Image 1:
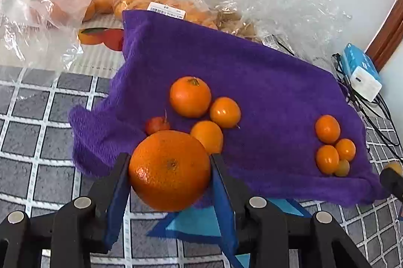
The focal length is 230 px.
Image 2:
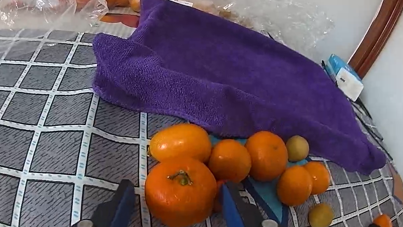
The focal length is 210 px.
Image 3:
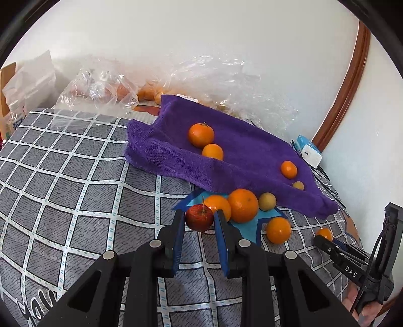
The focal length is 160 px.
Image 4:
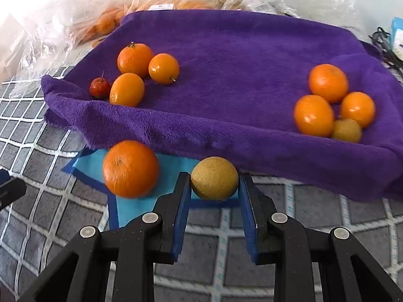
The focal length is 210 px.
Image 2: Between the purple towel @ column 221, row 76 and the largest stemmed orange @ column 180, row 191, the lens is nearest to the largest stemmed orange.
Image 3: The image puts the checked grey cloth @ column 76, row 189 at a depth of 12.4 cm.
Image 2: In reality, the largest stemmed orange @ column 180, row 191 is 4.0 cm wide.
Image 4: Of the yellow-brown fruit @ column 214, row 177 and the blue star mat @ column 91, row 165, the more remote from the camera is the blue star mat.
